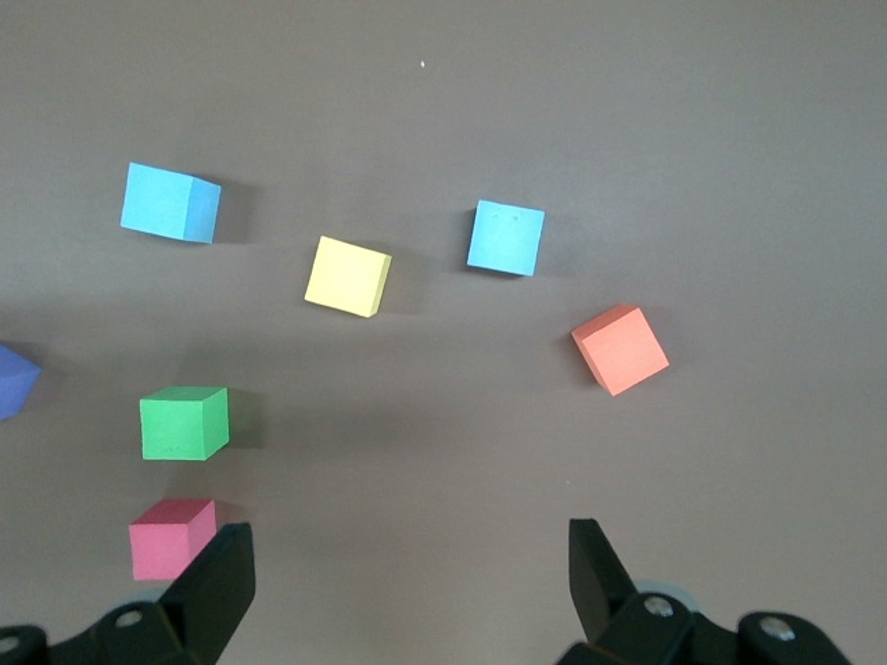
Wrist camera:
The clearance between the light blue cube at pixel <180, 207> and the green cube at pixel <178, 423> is 6 inches.
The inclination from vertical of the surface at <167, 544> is 89 deg.
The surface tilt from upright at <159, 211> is 89 deg.
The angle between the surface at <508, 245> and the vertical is 88 deg.
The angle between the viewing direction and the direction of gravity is 7 deg.
